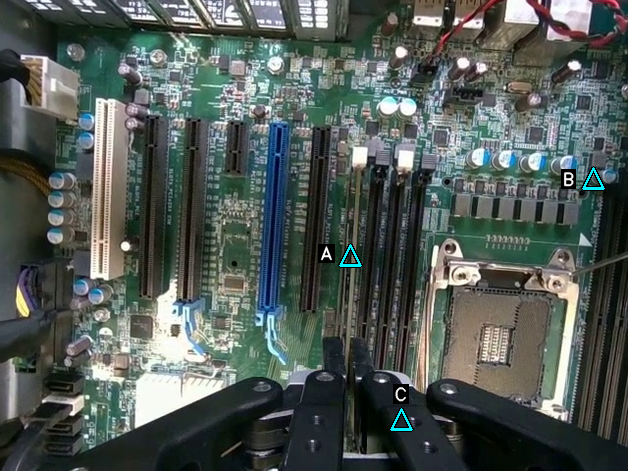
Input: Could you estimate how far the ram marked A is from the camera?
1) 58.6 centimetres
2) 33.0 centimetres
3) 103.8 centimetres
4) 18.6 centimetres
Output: 4) 18.6 centimetres
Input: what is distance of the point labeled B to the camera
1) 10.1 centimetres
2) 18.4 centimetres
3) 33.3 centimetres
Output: 2) 18.4 centimetres
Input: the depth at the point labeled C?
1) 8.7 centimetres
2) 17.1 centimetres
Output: 1) 8.7 centimetres
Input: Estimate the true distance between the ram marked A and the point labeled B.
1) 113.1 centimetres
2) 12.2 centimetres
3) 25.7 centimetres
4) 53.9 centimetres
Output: 2) 12.2 centimetres
